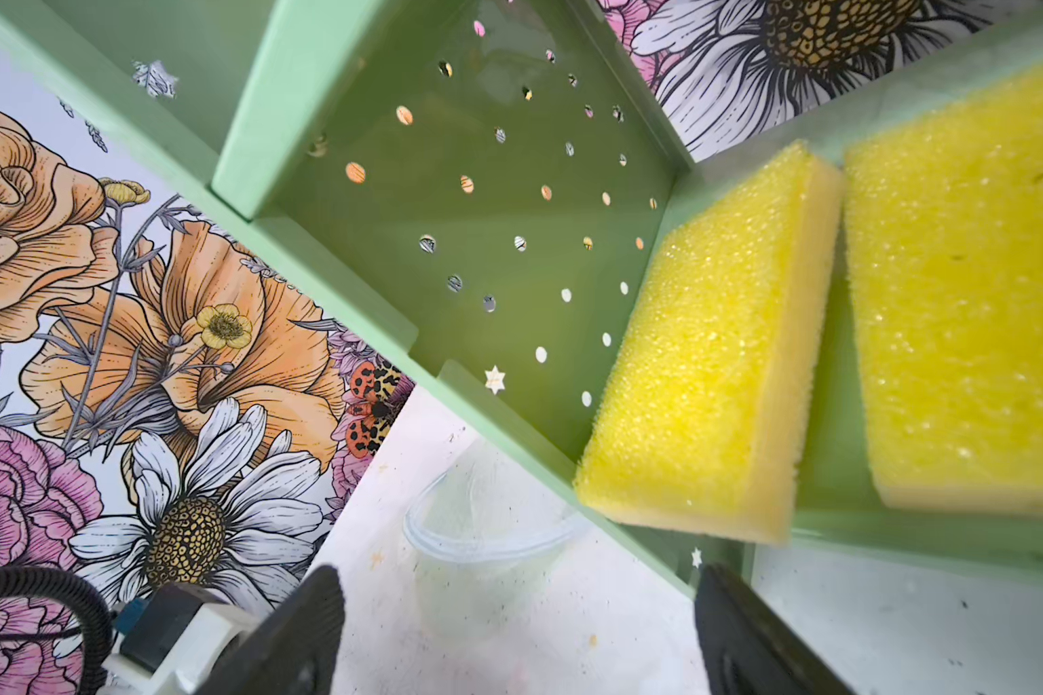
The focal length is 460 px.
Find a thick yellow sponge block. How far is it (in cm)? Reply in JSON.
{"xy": [702, 419], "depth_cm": 12.2}
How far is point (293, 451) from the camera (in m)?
0.645
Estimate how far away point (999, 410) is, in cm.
8.9
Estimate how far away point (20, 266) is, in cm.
49.8
